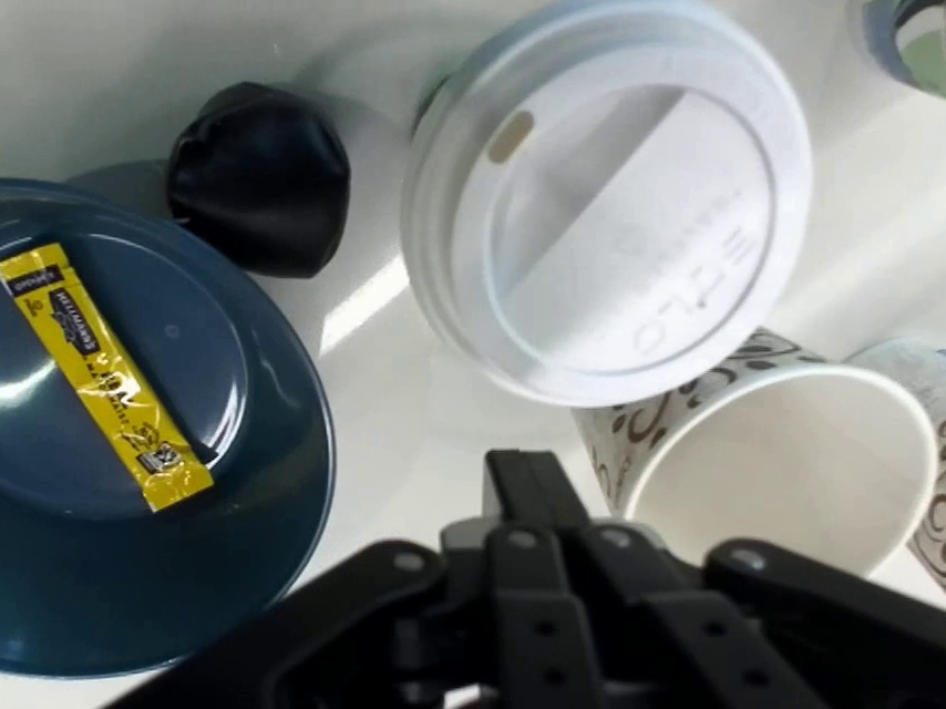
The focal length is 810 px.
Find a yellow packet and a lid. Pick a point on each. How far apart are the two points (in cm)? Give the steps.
Yellow packet: at (104, 377), depth ≈ 28.7 cm
Lid: at (617, 221), depth ≈ 16.7 cm
Difference in the image plane ≈ 14.9 cm
Depth difference = 28.7 - 16.7 = 12.0 cm
Straight-line distance = √(difference in the image plane² + depth difference²) = √(14.9² + 12.0²) = 19.1 cm
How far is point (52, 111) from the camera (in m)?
0.257
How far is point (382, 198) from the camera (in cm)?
28.1
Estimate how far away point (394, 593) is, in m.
0.113
